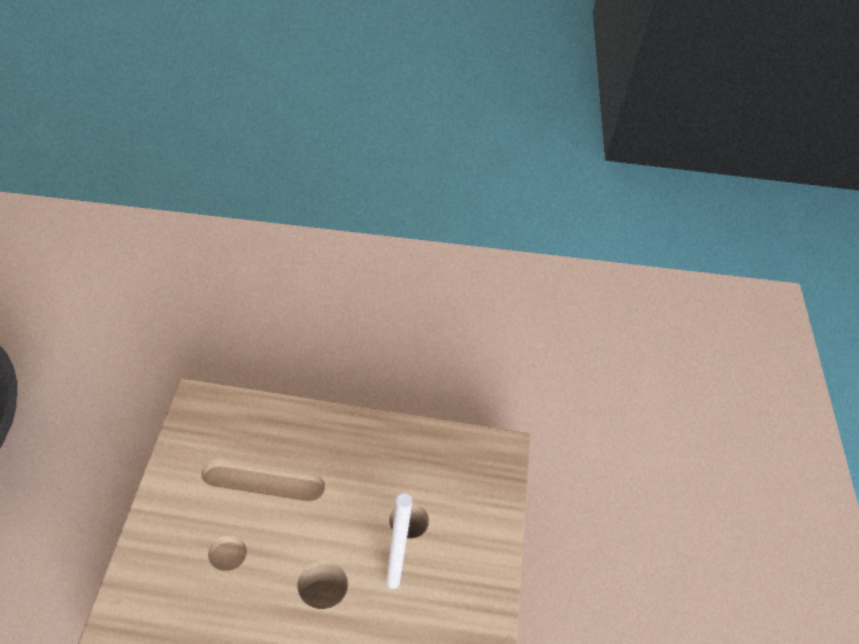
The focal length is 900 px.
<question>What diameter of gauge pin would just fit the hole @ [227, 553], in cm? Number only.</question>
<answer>1.2</answer>
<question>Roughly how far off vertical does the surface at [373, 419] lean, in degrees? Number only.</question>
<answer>90</answer>
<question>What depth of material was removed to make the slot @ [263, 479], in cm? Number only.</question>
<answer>0.5</answer>
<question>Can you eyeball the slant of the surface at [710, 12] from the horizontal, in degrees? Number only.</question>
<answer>90</answer>
